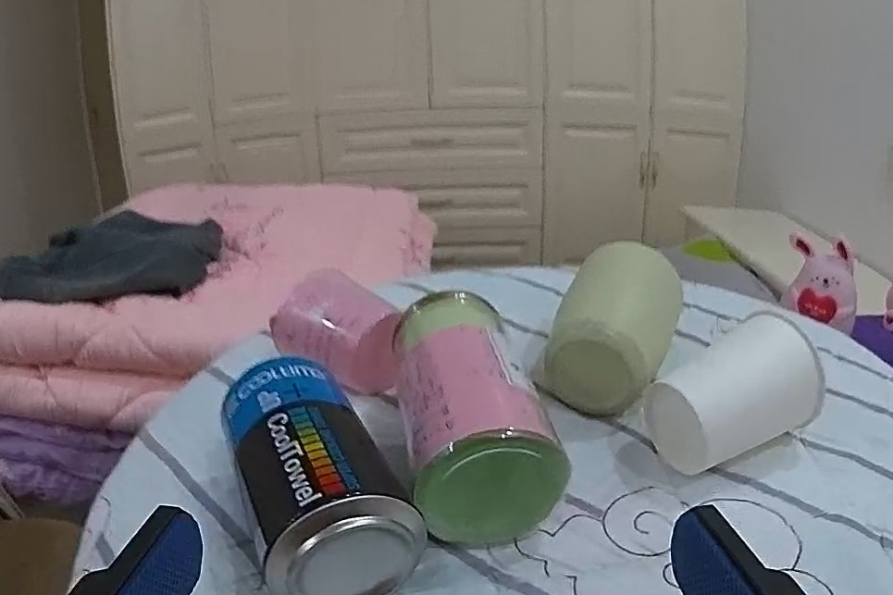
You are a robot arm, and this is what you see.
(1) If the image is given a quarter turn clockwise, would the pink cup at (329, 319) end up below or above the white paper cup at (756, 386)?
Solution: Above.
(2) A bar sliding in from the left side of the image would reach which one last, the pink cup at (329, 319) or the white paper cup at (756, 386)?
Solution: The white paper cup.
